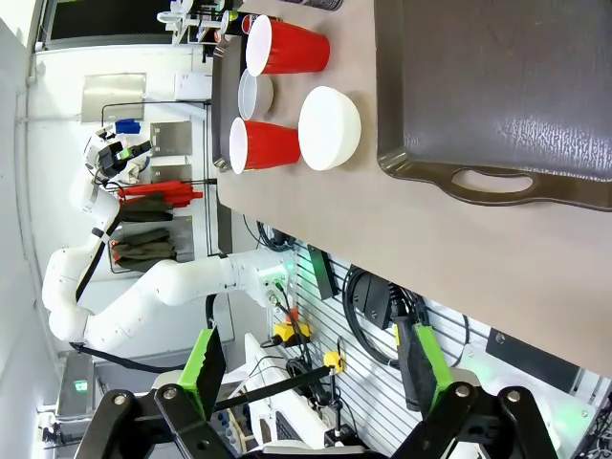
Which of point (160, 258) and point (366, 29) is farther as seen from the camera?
point (160, 258)

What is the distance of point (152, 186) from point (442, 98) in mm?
4394

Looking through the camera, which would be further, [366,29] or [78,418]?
[78,418]

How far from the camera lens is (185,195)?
4.482 metres

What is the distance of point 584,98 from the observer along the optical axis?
19.0 cm

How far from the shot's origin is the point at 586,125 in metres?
0.194

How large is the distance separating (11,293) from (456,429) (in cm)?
444.7

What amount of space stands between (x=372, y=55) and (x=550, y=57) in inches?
9.64

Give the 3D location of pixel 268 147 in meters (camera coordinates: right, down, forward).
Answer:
(-0.070, -0.147, 0.559)

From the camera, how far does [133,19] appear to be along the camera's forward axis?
355.1 cm

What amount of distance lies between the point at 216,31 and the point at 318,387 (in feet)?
11.552

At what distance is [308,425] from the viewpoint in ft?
2.902

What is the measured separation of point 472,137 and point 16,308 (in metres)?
4.504

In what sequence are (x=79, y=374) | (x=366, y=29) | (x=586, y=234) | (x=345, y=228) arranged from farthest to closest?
(x=79, y=374), (x=345, y=228), (x=366, y=29), (x=586, y=234)

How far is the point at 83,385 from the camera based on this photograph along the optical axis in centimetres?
366.6

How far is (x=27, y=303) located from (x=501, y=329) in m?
4.847

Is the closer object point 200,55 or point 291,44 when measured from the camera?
point 291,44

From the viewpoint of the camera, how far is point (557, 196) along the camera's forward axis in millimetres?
216

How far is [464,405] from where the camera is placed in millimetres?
82

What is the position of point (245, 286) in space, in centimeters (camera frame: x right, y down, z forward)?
(-19.0, 14.4, 98.8)

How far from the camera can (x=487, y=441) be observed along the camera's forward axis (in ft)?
0.276

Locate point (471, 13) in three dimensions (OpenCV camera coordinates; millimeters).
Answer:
(155, -215, 261)

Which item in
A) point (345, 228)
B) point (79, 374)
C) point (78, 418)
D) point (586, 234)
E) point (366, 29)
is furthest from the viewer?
point (79, 374)
